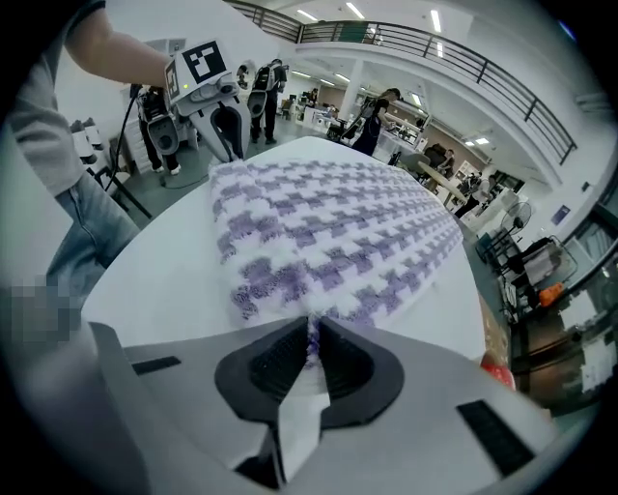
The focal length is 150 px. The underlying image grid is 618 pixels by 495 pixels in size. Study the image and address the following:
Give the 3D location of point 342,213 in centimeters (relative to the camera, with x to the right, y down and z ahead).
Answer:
(5.3, -5.4, 22.0)

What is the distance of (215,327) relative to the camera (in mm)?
114

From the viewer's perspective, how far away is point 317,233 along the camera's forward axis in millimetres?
183

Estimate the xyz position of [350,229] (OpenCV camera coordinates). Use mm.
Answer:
(60, -27, 202)

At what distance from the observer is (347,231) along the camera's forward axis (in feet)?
0.650

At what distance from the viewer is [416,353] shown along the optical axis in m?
0.055

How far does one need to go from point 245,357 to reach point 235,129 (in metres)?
0.340

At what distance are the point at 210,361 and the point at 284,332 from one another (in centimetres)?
4.7

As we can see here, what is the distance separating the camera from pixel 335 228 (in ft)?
0.644

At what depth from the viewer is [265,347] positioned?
70mm

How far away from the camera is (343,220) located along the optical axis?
0.210 metres

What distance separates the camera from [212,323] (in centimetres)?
11.5

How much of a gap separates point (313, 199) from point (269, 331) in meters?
0.189

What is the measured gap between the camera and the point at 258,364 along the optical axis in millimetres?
61

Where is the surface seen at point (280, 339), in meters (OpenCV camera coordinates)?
(-0.016, 0.055, 0.080)

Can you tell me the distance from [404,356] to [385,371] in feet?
0.055
